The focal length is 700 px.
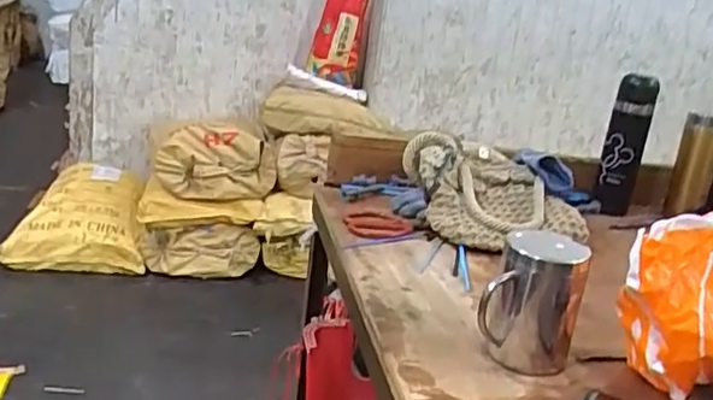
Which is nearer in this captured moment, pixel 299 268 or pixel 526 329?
pixel 526 329

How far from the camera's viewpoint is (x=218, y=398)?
1672 mm

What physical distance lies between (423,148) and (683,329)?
491 mm

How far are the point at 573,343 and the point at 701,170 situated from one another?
1.969 ft

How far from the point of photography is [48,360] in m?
1.76

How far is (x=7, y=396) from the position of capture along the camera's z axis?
165.6 cm

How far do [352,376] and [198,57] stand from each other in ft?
5.70

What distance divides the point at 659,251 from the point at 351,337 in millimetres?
610

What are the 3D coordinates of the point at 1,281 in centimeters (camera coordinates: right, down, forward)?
(-110.8, 25.4, 218.3)

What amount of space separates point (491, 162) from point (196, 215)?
55.96 inches

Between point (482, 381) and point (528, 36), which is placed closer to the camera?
point (482, 381)

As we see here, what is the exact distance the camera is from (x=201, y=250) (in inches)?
89.32

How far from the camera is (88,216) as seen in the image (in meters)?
2.24

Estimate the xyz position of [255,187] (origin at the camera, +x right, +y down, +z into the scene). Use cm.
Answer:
(-32.4, -4.1, 225.1)

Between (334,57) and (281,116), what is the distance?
41.7cm

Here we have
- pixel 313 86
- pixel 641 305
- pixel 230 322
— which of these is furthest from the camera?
pixel 313 86

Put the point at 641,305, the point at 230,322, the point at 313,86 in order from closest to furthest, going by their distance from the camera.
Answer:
the point at 641,305, the point at 230,322, the point at 313,86

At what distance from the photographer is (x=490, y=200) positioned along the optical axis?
1.00m

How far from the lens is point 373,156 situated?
1111 mm

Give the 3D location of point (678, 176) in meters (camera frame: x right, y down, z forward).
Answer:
(0.538, -0.039, 1.167)

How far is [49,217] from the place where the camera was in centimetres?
227.0

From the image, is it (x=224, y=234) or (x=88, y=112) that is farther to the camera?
(x=88, y=112)

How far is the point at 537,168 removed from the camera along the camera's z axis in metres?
1.02
